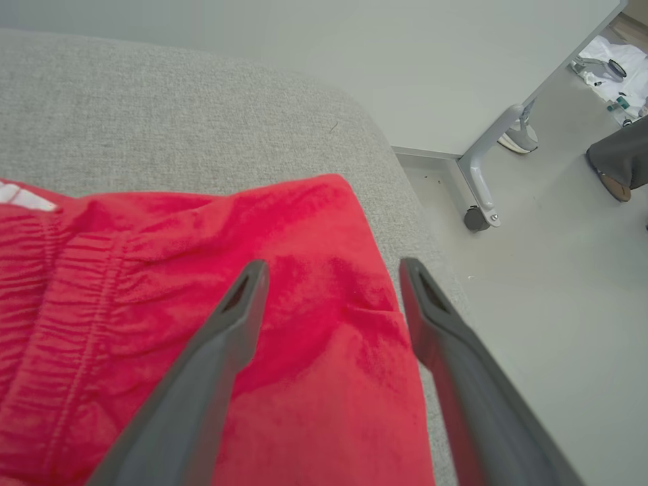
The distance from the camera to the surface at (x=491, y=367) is 69 mm.
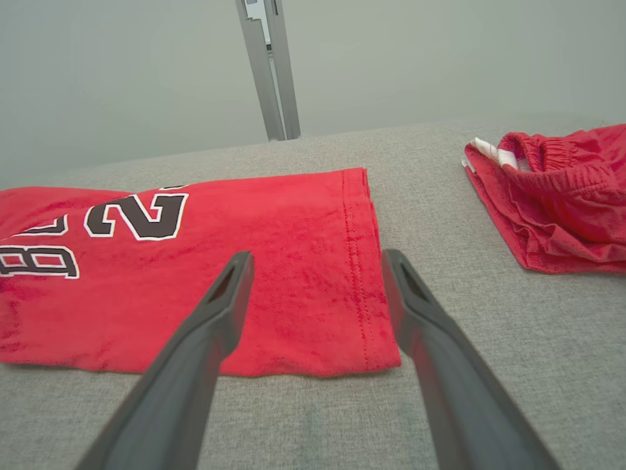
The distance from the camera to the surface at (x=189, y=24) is 567 mm.
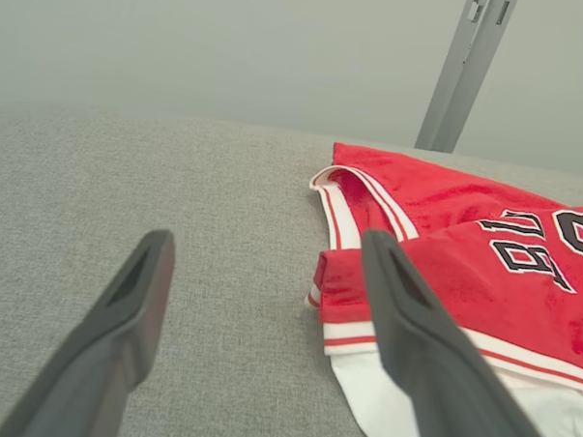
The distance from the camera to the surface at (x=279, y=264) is 313 mm.
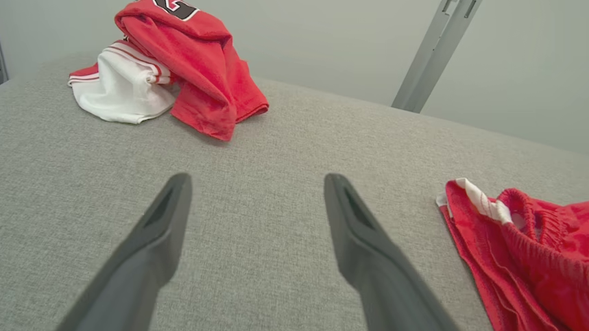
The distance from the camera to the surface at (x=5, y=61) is 721 mm.
